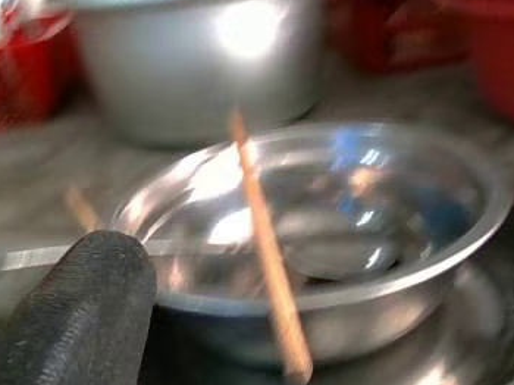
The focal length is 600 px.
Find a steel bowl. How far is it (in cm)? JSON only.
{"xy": [182, 41], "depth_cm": 41.3}
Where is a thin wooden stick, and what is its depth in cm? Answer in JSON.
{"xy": [287, 328], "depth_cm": 15.3}
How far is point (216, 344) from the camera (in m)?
0.196
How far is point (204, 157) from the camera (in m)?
0.281
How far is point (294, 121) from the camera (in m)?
0.486
